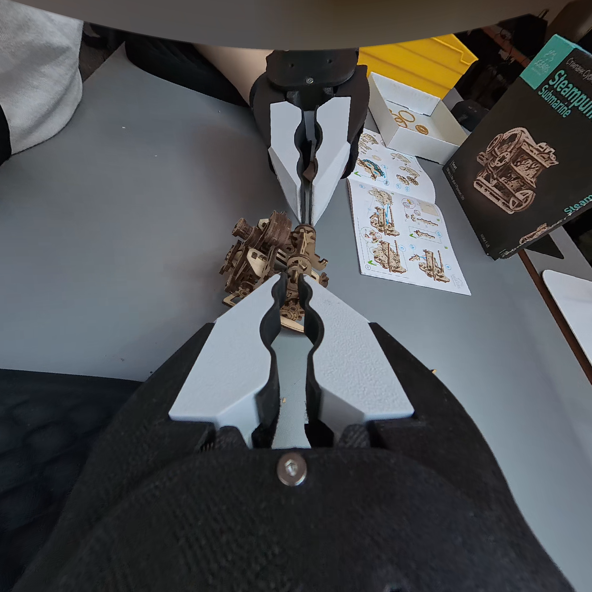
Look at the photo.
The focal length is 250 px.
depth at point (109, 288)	172 mm
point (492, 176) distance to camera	339 mm
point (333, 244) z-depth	260 mm
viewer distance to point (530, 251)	378 mm
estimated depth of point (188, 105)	299 mm
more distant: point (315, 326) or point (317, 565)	point (315, 326)
